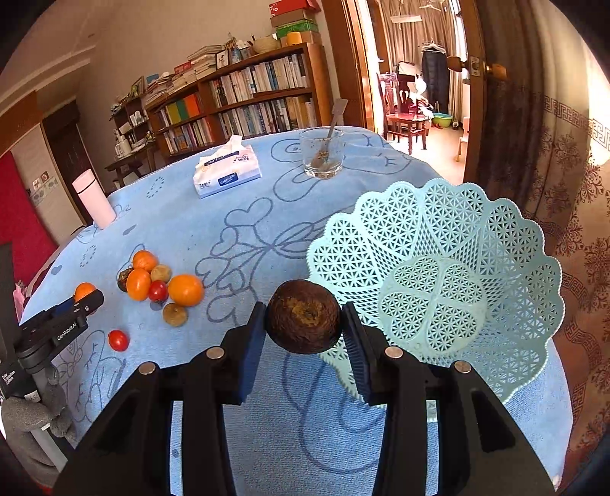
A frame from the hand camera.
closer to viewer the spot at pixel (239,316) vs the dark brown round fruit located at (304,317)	dark brown round fruit located at (304,317)
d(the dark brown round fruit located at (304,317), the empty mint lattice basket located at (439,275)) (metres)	0.150
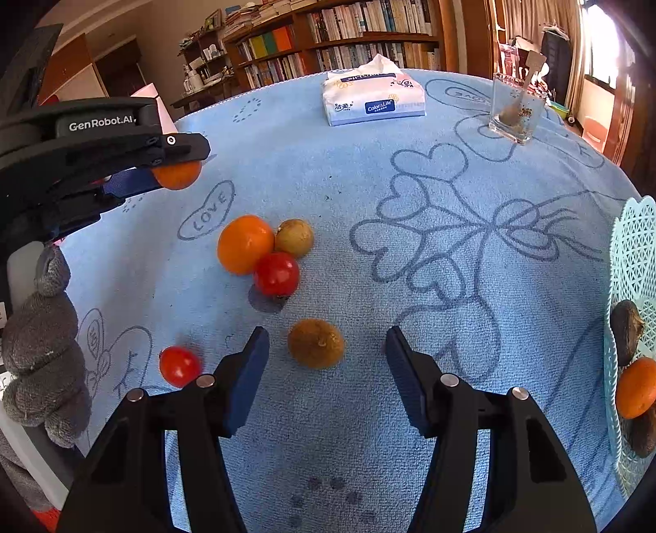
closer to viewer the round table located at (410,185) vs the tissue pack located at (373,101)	round table
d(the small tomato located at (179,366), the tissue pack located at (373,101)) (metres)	0.315
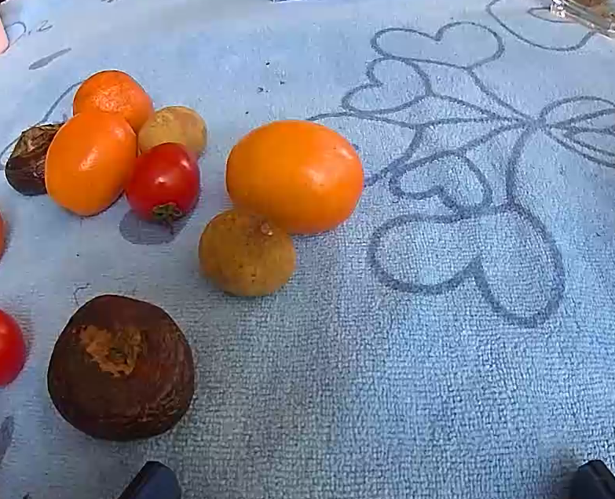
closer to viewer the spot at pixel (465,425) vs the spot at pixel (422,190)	spot at pixel (465,425)
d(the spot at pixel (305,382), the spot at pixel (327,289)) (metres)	0.031
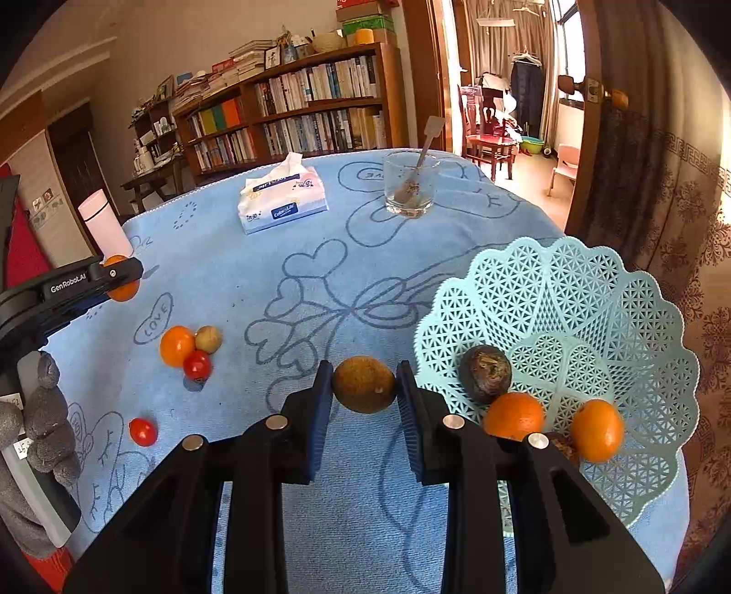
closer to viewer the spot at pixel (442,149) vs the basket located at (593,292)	basket located at (593,292)
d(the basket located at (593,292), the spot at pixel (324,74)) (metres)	1.369
